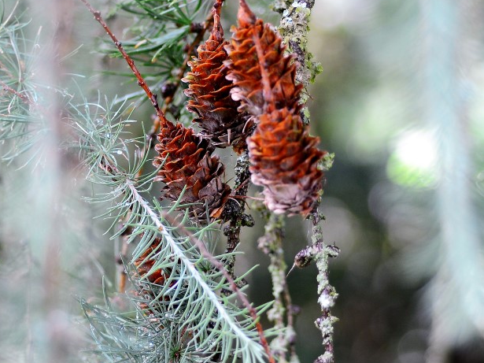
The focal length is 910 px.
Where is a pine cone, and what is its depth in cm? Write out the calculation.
Location: (215, 94)
Endpoints: (204, 42), (224, 146)
Apparent span = √((224 − 204)² + (146 − 42)²) = 106 px
Real span ≈ 2.6 cm
Depth = focal length × real span ÷ apparent span = 910 × 2.6 ÷ 106 = 22.3 cm
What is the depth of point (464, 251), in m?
0.396
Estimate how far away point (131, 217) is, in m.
0.229
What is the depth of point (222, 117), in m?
0.226
